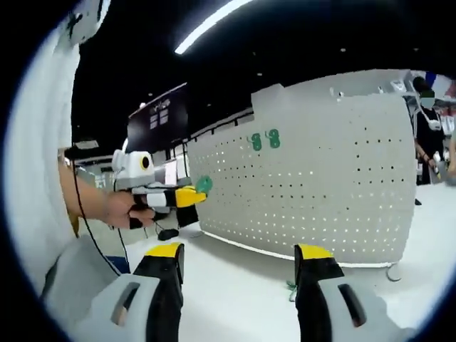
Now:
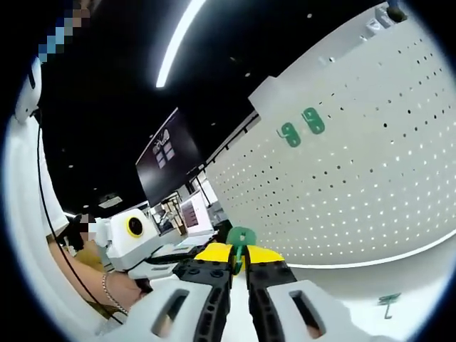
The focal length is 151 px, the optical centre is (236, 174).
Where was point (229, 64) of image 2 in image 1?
[247, 58]
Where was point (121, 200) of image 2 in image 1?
[97, 146]
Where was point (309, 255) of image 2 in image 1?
[243, 235]
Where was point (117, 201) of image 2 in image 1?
[93, 145]
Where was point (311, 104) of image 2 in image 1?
[277, 127]
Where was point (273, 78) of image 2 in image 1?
[281, 87]
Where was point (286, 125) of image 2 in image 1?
[256, 134]
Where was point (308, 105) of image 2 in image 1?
[275, 127]
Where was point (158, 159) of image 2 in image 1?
[151, 120]
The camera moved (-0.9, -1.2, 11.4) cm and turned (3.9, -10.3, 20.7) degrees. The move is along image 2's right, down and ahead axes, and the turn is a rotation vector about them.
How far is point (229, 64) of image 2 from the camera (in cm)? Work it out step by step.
In image 1: (247, 58)
Lens distortion: too large to triangulate
Depth by eye ≈ 209.3 cm
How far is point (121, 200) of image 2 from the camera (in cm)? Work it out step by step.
In image 1: (97, 146)
Lens distortion: too large to triangulate
Depth by eye ≈ 427.9 cm
